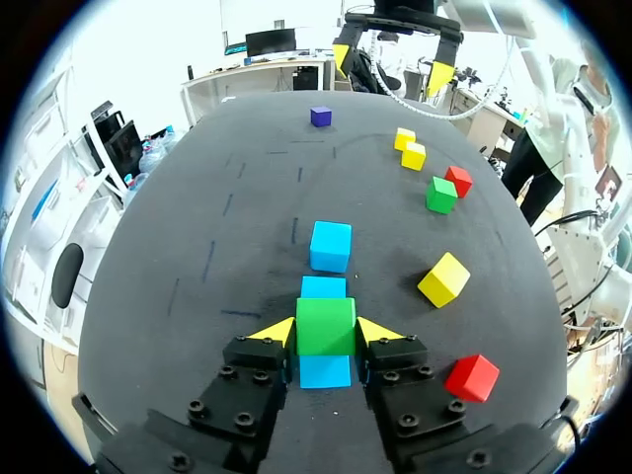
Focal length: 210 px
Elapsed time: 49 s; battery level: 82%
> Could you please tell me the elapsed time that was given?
The elapsed time given is 49 s.
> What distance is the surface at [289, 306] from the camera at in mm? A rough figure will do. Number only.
162
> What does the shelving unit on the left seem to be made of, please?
White-painted metal or plastic
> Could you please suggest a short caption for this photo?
Robot gripper holding a green cube
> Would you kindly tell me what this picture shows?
A black gripper with yellow tips holds a green block above blue blocks on a dark table, with other colourful blocks scattered around and a workspace in the background.
